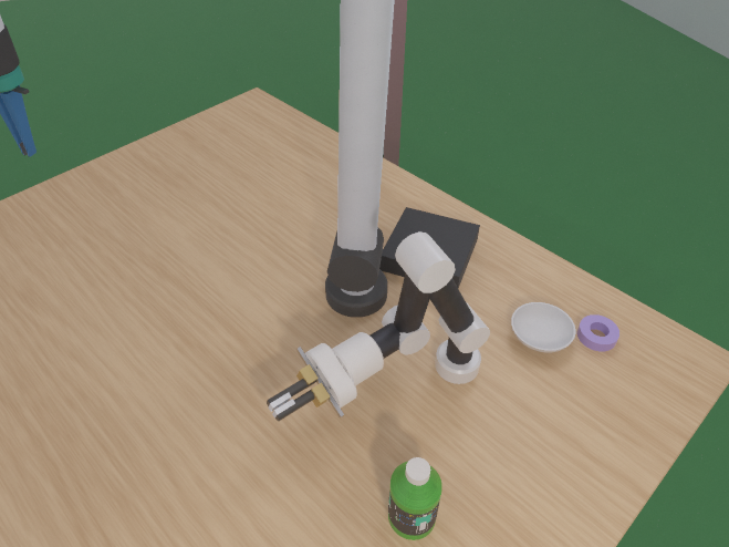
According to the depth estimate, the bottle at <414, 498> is 75.8 centimeters from the camera.
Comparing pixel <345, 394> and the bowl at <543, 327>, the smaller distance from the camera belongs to pixel <345, 394>.
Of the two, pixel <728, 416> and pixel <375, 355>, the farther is pixel <728, 416>.
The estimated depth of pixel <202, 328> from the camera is 107.9 centimeters.
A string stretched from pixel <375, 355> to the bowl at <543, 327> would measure 34.6 centimeters.
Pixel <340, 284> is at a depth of 105.1 centimeters.
